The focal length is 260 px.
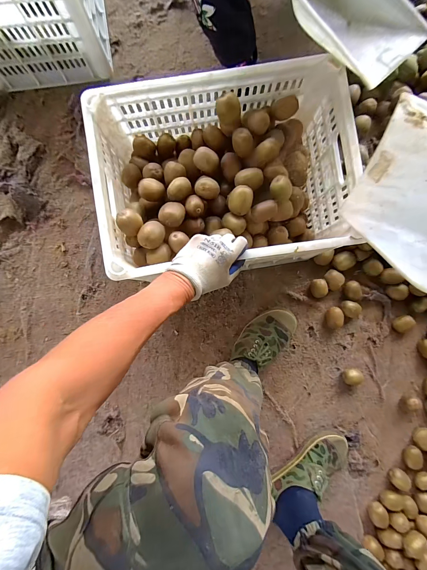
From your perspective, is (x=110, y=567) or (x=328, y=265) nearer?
(x=110, y=567)

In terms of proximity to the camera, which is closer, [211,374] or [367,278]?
[211,374]

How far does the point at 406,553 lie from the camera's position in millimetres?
659

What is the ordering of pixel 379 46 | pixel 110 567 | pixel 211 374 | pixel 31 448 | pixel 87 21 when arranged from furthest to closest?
pixel 87 21
pixel 379 46
pixel 211 374
pixel 110 567
pixel 31 448

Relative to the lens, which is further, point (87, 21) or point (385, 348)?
point (385, 348)

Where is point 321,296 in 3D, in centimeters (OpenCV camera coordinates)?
(28.5, 3.1, 69.1)

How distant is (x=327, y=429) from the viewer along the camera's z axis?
2.345 feet

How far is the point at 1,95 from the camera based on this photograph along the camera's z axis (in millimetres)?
713

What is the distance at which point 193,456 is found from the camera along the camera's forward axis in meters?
0.22

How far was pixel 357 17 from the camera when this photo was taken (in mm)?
470

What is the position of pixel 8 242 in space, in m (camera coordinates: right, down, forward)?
(-0.558, -0.115, 0.712)

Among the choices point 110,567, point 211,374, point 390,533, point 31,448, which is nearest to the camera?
point 31,448

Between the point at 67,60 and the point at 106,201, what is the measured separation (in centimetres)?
49.9

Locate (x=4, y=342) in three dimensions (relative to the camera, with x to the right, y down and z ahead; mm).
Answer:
(-564, 155, 706)

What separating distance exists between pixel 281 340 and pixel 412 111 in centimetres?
49.9

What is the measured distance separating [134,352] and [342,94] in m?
0.55

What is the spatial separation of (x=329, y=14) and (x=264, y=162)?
26.6cm

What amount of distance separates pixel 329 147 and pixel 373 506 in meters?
0.92

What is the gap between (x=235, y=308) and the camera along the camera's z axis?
2.362 ft

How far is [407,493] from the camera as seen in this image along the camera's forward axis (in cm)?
70.1

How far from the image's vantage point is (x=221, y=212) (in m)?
0.58

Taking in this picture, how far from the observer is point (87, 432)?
712 mm

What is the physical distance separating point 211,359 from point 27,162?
741 mm
